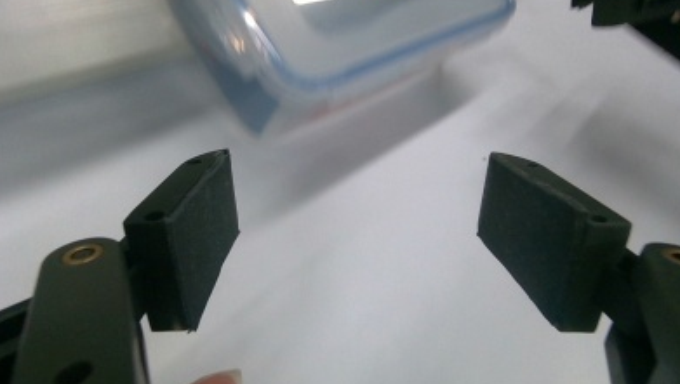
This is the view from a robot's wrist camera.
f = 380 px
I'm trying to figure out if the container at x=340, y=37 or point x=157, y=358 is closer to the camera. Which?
point x=157, y=358
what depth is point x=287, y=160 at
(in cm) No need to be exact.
21
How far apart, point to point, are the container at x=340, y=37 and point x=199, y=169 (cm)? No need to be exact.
10
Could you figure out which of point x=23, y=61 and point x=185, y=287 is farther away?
point x=23, y=61
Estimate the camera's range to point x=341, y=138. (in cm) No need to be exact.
23
